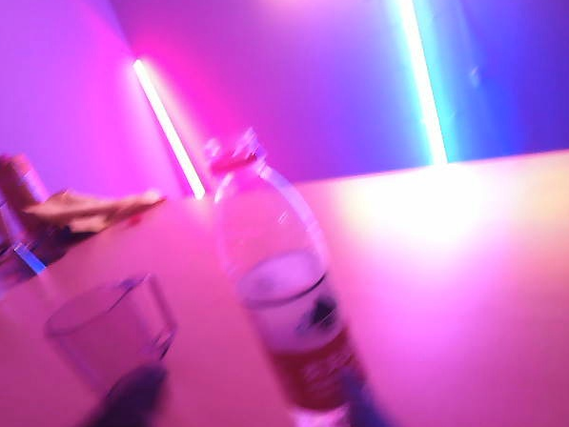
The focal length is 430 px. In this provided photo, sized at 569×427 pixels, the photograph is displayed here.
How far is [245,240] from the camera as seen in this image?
0.26 m

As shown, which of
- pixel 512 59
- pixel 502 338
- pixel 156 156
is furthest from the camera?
pixel 156 156

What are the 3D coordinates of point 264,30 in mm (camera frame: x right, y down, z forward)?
(-96, -883, 2111)

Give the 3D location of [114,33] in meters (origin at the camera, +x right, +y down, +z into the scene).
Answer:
(-0.975, -1.034, 2.534)

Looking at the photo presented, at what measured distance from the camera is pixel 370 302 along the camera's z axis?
0.45 metres

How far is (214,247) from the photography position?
0.75 metres

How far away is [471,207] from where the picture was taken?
0.57 metres

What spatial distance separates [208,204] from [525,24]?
136.6 centimetres

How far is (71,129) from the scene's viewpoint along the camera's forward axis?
2.23 meters

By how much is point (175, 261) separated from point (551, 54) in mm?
1559

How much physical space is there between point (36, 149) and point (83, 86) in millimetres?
461

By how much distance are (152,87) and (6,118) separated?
91.1 centimetres

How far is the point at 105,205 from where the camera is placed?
1.14 meters

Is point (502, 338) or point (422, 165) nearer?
point (502, 338)

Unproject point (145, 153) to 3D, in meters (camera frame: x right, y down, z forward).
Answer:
(-0.829, -0.355, 2.613)

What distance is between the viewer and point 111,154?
240.9 cm

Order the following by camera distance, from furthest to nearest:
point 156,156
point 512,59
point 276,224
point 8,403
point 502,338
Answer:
point 156,156 → point 512,59 → point 8,403 → point 502,338 → point 276,224

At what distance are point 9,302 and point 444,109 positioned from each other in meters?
1.70

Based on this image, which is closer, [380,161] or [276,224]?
[276,224]

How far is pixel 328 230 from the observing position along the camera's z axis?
660 mm

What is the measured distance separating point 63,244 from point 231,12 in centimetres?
155.3

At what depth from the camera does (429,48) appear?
178.3 cm

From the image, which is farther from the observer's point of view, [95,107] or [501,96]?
[95,107]
